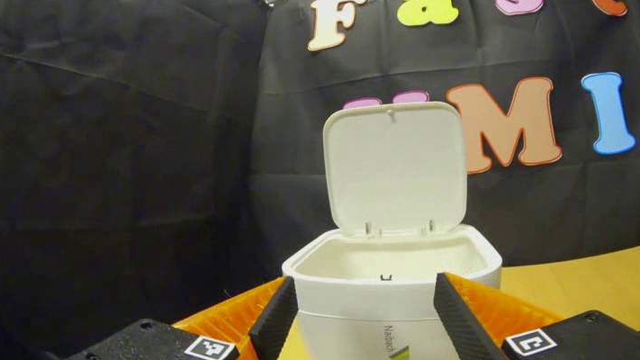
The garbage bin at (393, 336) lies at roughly 23cm from the camera.
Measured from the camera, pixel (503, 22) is 63cm away.
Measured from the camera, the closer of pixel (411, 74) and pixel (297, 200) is pixel (411, 74).
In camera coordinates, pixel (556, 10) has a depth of 51cm.
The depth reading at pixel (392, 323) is 23cm.
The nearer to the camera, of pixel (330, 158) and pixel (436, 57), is pixel (330, 158).
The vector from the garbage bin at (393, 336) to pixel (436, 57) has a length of 87cm.
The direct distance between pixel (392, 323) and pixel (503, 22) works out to 96cm.
